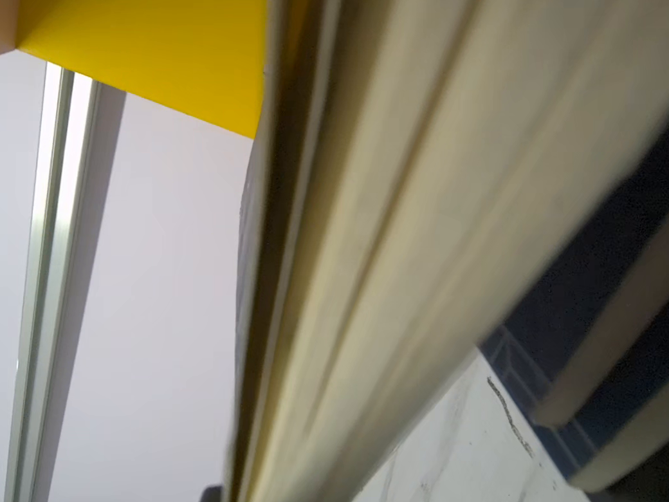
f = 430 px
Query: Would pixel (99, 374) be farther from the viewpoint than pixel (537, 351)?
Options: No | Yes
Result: Yes
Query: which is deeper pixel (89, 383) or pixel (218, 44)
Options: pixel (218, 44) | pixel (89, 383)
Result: pixel (89, 383)
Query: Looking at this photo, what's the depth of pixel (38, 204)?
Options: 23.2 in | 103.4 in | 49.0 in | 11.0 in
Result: 11.0 in
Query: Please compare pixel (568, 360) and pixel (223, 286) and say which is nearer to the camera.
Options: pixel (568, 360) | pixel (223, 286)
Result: pixel (568, 360)
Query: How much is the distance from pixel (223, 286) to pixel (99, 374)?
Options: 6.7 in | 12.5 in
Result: 6.7 in
